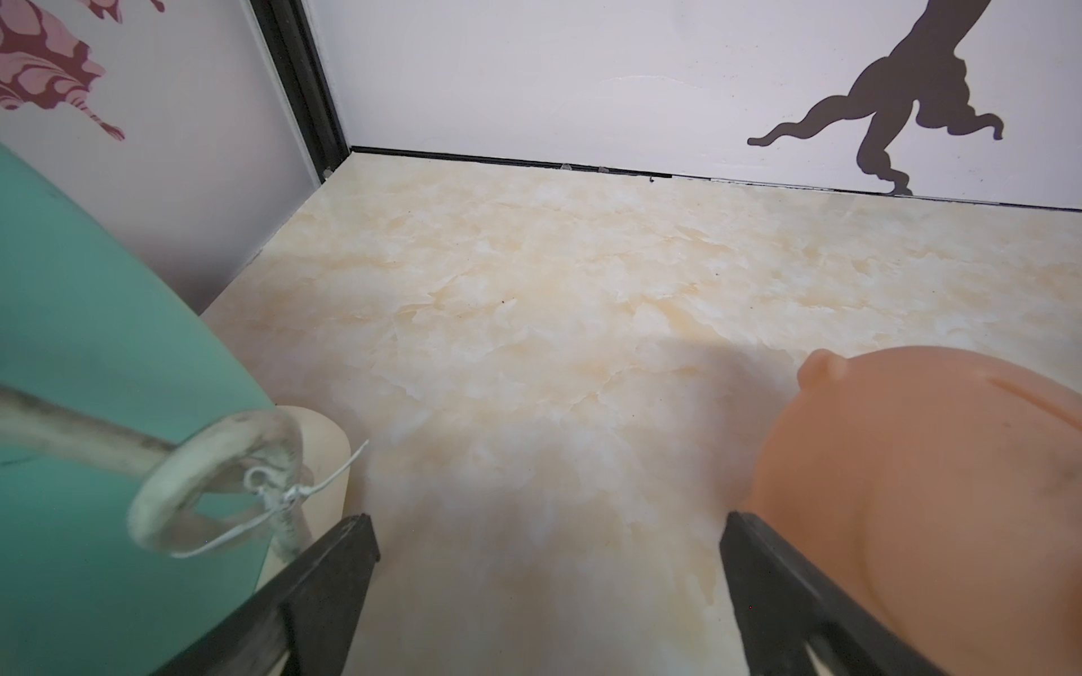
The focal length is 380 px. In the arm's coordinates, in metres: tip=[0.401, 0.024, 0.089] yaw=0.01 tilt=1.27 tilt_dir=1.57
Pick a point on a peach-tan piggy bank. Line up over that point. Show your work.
Peach-tan piggy bank: pixel (956, 541)
Spot straight below the gripper: (536, 611)
Error right in the image ≈ 0.099 m
Error up in the image ≈ -0.002 m
Image right, in the arm's axes = (cos(yaw), sin(yaw)) = (cos(0.01), sin(0.01)) = (1.000, 0.010)
Image up, in the arm's axes = (-sin(yaw), cos(yaw)) = (-0.010, 1.000)
Move = error right × image right + error up × image up = 0.099 × (1.000, 0.010) + (-0.002) × (-0.010, 1.000) = (0.099, -0.001) m
Target = tip + move = (0.401, 0.024) + (0.099, -0.001) = (0.500, 0.023) m
Distance to move = √(0.099² + (-0.001)²) = 0.099 m
Lined up before moving (within 0.02 m)? 0.099 ≥ 0.02, so no
